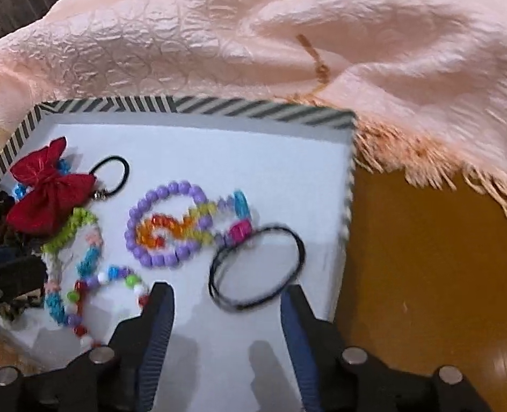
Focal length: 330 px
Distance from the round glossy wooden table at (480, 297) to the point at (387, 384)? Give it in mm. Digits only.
163
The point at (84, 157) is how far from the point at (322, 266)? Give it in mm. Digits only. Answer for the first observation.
238
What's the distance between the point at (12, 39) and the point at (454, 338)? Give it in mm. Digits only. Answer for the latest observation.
492
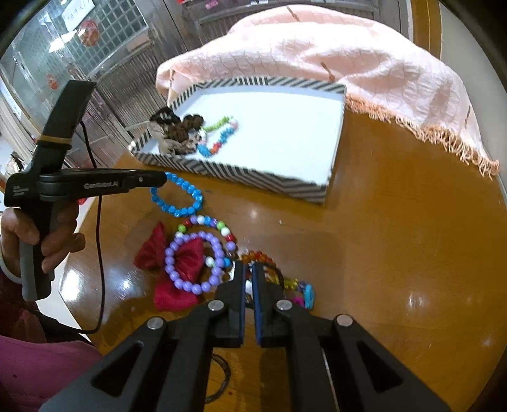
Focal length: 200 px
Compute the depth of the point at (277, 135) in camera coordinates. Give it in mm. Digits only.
259
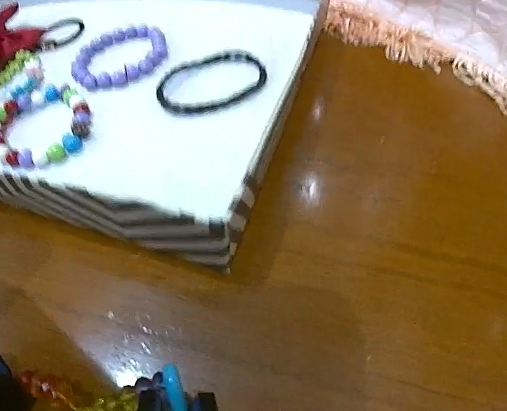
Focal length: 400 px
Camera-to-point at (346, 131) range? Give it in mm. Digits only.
212
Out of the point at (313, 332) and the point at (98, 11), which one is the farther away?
point at (98, 11)
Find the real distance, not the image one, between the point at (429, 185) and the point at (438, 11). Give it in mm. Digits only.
177
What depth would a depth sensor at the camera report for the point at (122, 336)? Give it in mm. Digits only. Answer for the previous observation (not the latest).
173
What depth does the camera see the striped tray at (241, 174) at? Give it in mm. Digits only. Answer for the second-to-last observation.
211
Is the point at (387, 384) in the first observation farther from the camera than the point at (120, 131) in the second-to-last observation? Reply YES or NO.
NO
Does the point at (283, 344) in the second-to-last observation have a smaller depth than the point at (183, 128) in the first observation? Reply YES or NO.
YES
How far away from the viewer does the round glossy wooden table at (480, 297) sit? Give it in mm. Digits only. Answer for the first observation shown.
175
